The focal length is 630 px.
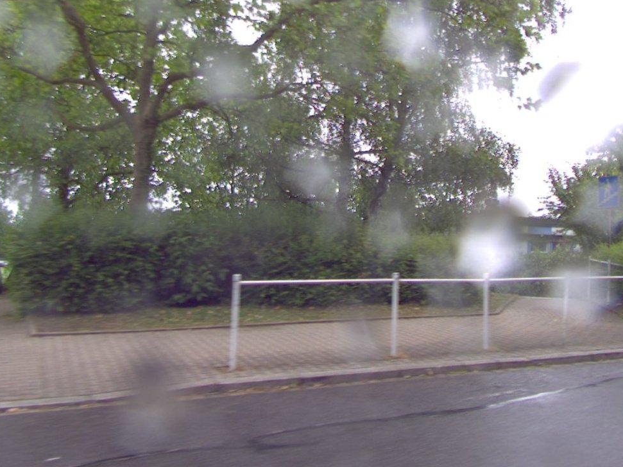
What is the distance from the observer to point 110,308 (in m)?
10.6

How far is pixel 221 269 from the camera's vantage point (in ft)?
37.7

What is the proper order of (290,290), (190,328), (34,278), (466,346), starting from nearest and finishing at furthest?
(466,346) → (190,328) → (34,278) → (290,290)

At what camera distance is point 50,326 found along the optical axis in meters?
9.70

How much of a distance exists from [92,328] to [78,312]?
0.98m

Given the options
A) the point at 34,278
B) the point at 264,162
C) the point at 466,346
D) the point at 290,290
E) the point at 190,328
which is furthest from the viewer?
the point at 264,162

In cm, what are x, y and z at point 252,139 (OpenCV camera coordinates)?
(-179, -271, 1876)

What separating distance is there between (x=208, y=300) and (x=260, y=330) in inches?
102

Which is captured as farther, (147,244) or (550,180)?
(550,180)

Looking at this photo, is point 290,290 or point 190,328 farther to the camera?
point 290,290

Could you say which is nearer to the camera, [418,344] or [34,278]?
[418,344]

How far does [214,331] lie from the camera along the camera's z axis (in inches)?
370

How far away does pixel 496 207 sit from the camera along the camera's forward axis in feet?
122

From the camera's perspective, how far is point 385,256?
475 inches

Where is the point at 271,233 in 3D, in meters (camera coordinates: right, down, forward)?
(-0.78, 0.01, 12.18)

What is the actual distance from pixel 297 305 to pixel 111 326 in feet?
11.3

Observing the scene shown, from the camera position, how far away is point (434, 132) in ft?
52.8

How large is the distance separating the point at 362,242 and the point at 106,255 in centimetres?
500

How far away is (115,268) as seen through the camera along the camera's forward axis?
1056 centimetres

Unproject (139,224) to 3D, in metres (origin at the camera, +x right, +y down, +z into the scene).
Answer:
(-3.09, -0.15, 11.15)

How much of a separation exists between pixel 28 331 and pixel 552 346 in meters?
7.30

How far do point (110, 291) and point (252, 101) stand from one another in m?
7.55

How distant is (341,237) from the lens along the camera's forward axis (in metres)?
13.1
